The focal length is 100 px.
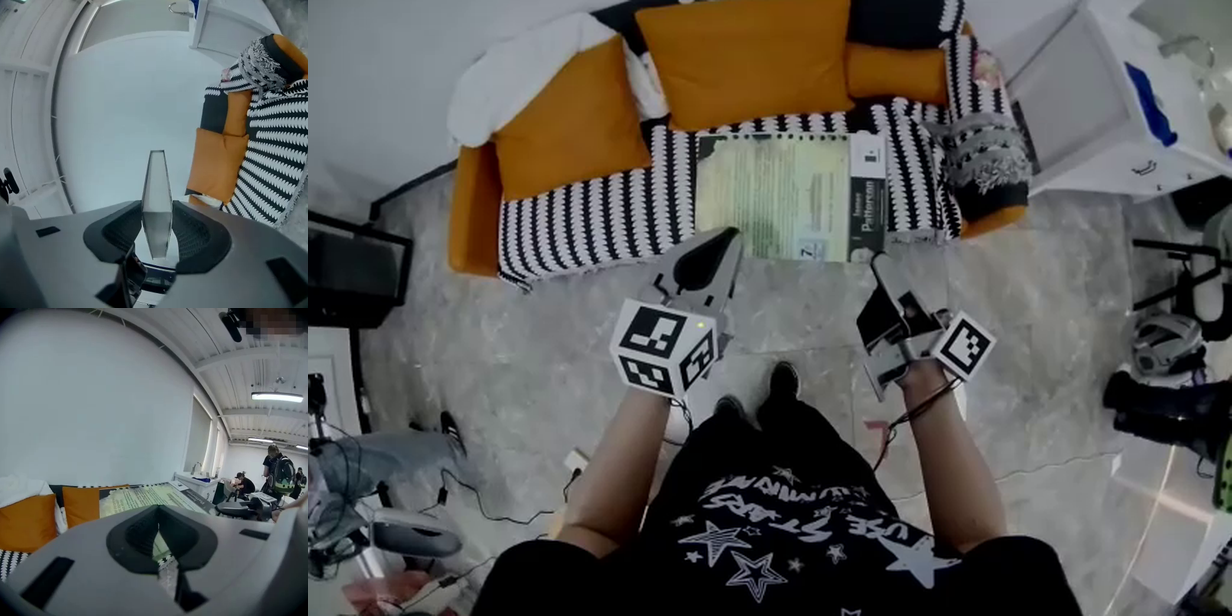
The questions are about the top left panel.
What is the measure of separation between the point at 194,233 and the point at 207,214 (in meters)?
0.021

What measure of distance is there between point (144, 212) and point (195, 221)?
0.057m

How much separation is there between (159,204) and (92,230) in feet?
0.242

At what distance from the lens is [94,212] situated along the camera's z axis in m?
0.069

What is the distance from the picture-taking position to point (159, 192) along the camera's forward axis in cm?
11.6

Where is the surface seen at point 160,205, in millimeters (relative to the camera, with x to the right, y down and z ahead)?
(7, 60, 105)

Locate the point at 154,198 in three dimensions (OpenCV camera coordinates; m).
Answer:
(0.000, 0.053, 0.111)

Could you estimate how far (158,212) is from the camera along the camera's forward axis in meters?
0.101

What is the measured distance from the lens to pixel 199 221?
62 millimetres

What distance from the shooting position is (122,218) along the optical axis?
7.4cm

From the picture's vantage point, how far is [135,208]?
0.307 feet

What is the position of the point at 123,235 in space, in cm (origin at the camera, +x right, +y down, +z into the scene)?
(-3.0, 7.7, 7.5)

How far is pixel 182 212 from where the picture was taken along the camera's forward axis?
8.6 centimetres

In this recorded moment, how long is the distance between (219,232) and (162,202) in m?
0.069

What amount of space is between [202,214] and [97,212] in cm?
9.0

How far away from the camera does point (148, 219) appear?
10.4 centimetres

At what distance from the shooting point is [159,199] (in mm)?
110
